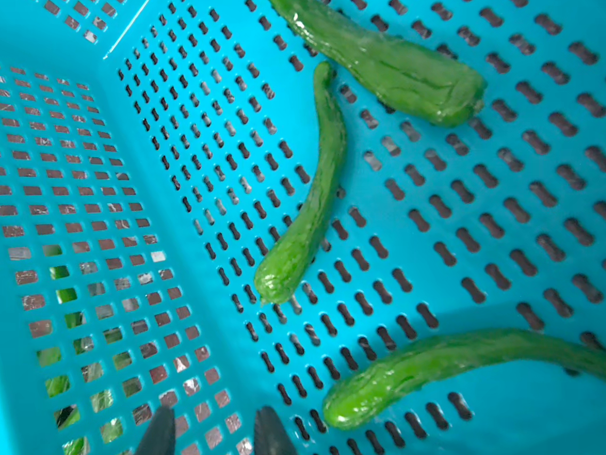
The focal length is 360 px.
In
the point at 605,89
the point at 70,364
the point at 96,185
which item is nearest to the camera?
the point at 70,364

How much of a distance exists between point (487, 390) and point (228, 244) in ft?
0.395

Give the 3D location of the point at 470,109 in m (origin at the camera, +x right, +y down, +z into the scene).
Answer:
(0.057, -0.040, 0.147)

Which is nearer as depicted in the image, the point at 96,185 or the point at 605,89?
the point at 605,89

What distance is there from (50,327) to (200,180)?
106 mm

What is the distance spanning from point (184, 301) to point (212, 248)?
0.031 metres

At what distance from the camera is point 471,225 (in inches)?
6.27

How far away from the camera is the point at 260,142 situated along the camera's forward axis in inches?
7.59

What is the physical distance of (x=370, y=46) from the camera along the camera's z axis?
16.1 centimetres

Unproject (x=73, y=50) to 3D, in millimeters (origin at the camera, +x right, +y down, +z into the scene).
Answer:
(-150, -110, 206)

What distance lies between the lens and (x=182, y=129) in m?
0.204

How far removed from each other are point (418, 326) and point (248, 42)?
0.154 m

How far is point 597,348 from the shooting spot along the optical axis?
0.150 m

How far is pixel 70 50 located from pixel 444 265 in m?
0.242

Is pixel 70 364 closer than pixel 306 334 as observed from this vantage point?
Yes

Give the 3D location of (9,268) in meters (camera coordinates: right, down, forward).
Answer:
(-0.117, 0.016, 0.120)

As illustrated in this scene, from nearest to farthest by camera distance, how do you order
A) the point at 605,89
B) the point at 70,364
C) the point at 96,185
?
the point at 70,364
the point at 605,89
the point at 96,185

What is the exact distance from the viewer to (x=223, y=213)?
0.196 metres

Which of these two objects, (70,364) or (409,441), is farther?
(409,441)

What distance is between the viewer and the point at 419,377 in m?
0.147

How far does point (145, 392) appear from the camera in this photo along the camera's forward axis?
0.140 meters

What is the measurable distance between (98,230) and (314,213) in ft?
0.357

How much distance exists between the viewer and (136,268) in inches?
6.69
